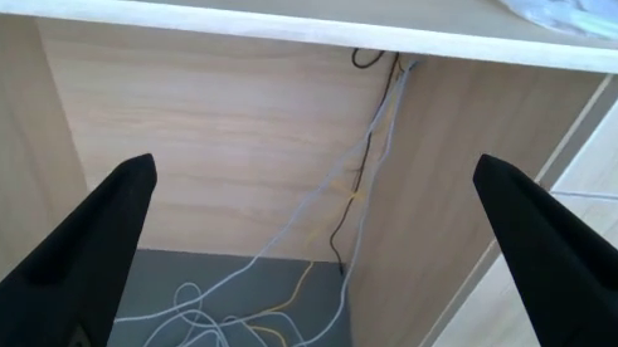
[request] Between the point at (261, 308) and the point at (4, 121), which is nearer the lens?
Options: the point at (4, 121) | the point at (261, 308)
[reply] the point at (4, 121)
[request] Please give distance of the point at (326, 32) from the point at (176, 169).
Options: 0.421 m | 2.993 m | 1.557 m | 0.810 m
[reply] 0.810 m
[request] depth from camera for the point at (176, 169)
Options: 1.033 m | 0.476 m | 0.323 m | 0.701 m
[reply] 1.033 m
[request] How far is the point at (49, 199) from me, looking through this camera?
Options: 0.507 m | 1.516 m | 0.876 m
[reply] 0.876 m
[request] The point at (326, 32) is how far from the camera?
Options: 0.148 m | 0.304 m
[reply] 0.304 m
[request] Give the 3D distance separating the point at (261, 308) and the point at (49, 199).
Options: 0.600 m | 0.977 m | 1.589 m | 0.369 m
[reply] 0.600 m
[request] How far is the point at (54, 199) from me, looking through this camera?
Options: 0.899 m | 0.577 m | 0.371 m
[reply] 0.899 m
